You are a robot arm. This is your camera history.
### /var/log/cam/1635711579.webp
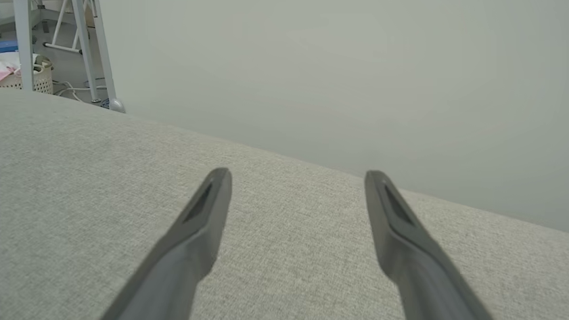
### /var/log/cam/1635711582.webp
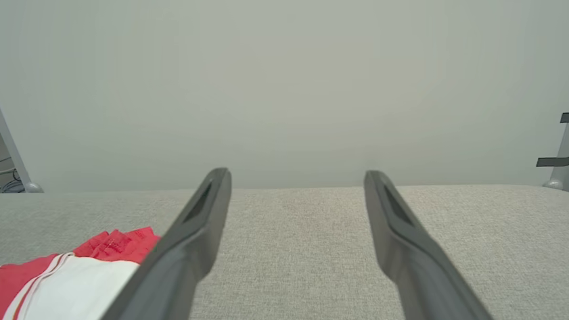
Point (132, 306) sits 6.3 centimetres from the camera.
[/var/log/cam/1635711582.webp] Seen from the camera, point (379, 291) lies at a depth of 28.6 centimetres.
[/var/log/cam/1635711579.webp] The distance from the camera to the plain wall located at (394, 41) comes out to 45.4 centimetres.
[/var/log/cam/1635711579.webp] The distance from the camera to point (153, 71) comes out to 67.6 centimetres.
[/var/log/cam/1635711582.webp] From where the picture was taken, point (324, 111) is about 64.7 centimetres away.
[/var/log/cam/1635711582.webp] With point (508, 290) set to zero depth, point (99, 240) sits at 4.2 centimetres.
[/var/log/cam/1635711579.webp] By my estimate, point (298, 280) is 19.1 centimetres from the camera.
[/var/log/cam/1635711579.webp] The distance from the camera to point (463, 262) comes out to 21.9 centimetres.
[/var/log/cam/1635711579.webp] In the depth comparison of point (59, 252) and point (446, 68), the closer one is point (59, 252).
